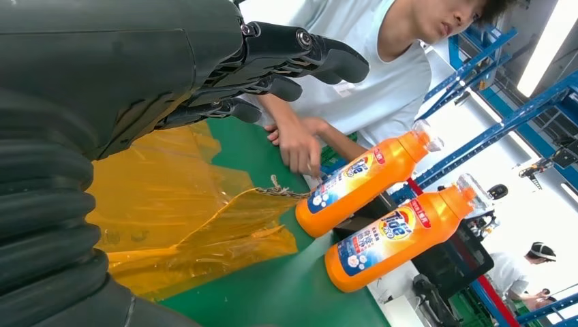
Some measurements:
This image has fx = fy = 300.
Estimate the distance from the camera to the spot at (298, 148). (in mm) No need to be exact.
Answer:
702
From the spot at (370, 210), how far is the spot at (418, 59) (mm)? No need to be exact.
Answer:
446
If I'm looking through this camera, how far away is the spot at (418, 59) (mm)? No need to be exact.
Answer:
793
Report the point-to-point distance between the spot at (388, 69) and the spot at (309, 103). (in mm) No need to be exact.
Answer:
231
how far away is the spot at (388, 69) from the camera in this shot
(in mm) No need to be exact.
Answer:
792
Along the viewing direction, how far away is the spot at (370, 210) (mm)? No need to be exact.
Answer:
881
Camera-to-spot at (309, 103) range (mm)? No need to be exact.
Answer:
843
